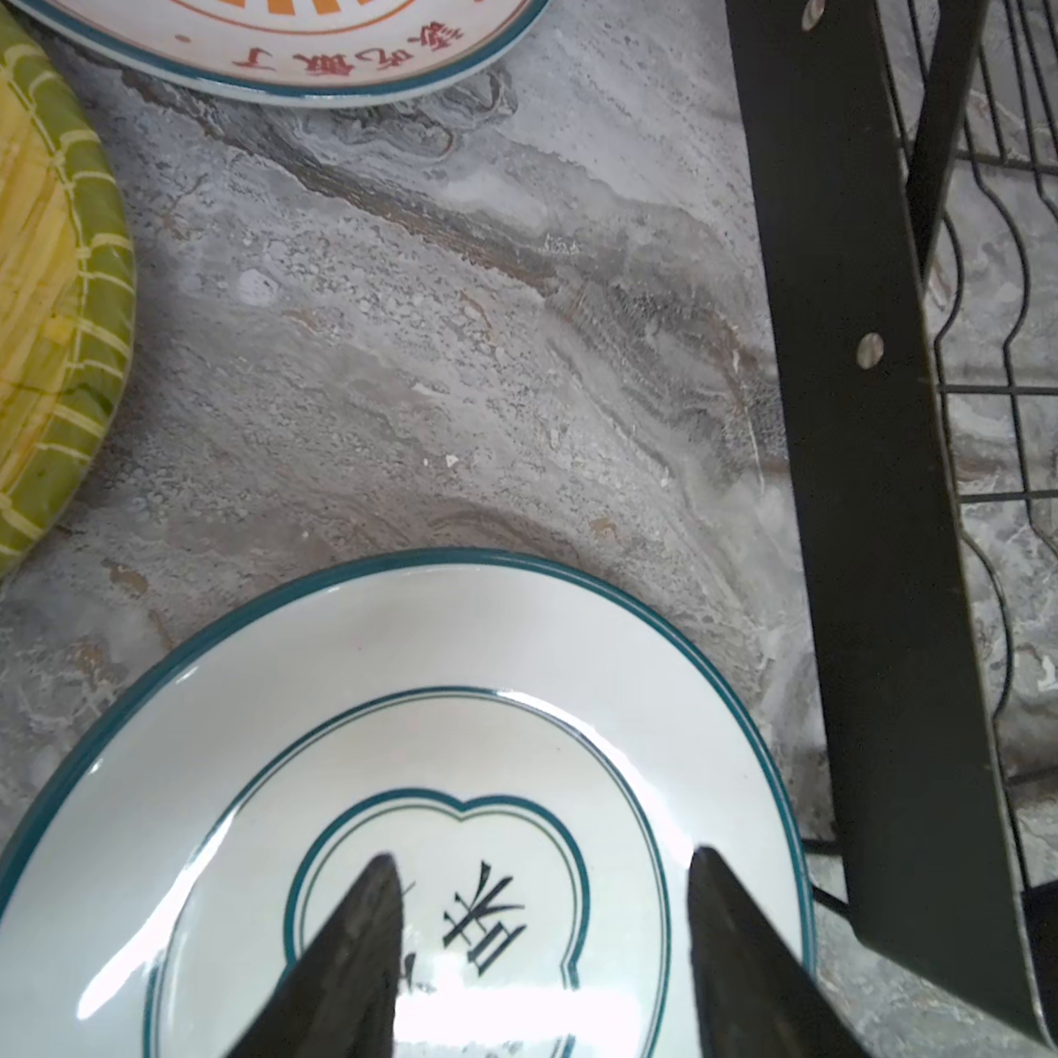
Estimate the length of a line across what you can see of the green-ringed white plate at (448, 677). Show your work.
Physical size ≈ 18.1 cm
Edge pixels: (34, 804), (787, 804)
Apparent size = 787 - 34 = 753 px
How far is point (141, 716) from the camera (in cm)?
12.7
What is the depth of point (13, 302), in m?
0.14
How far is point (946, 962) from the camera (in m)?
0.14
